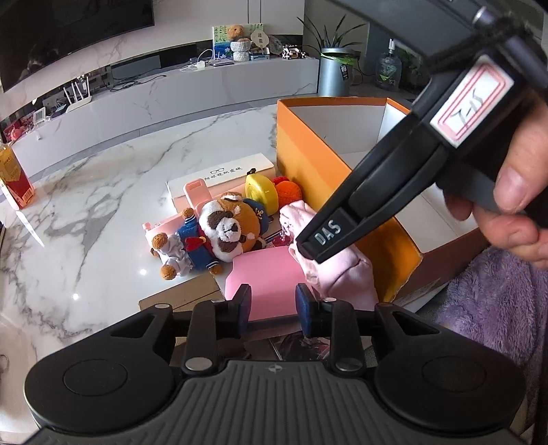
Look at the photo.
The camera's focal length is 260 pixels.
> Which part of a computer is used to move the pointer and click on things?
The mouse or touchpad
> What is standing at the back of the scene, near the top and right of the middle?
It is a green plant with long, thin leaves in a pot.
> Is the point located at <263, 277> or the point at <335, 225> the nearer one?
the point at <335, 225>
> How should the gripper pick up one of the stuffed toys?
Close gently around its body, since it is soft and will squash.
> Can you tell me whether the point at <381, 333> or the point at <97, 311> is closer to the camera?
Going with the point at <381, 333>.
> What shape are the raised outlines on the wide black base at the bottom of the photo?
Oval
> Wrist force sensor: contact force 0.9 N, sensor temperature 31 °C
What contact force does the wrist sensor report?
The wrist sensor reports a contact force of 0.9 N.
